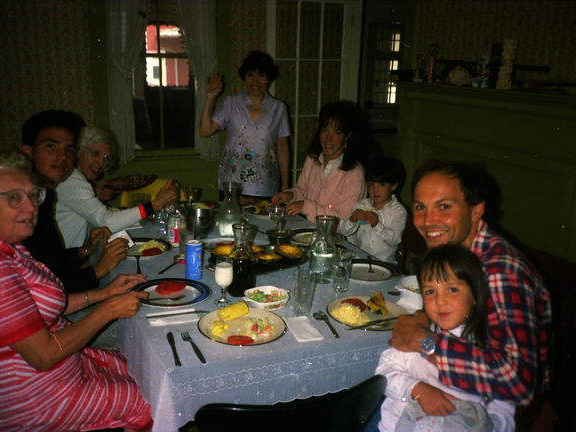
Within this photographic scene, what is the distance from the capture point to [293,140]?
212 inches

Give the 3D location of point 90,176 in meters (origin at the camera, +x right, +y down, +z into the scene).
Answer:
(-1.10, -0.22, 2.83)

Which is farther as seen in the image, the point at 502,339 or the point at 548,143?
the point at 548,143

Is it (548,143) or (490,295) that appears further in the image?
(548,143)

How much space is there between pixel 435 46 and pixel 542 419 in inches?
141

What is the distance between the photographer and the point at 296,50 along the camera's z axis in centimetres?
516

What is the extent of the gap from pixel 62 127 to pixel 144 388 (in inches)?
57.3

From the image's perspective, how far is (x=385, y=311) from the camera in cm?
182

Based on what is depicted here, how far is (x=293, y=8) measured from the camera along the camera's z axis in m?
5.03

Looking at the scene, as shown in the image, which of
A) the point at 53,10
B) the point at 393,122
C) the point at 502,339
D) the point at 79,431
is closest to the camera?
the point at 502,339

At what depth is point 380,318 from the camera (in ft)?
5.88

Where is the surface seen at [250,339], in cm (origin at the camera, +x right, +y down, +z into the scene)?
(-12, 38, 158)

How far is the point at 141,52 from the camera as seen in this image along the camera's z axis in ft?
15.5

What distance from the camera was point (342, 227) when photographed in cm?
285

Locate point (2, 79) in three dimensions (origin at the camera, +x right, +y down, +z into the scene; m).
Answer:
(-2.43, -1.16, 4.33)

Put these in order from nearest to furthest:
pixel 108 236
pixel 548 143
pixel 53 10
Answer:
pixel 108 236 → pixel 548 143 → pixel 53 10

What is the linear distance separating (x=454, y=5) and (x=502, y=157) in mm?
1701

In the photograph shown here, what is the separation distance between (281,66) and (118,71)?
1.58m

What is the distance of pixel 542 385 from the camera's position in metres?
1.58

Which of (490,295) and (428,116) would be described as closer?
(490,295)

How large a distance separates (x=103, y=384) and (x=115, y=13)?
12.0 ft

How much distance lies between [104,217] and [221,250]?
0.73 m

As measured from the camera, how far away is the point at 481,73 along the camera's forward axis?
4.01 m
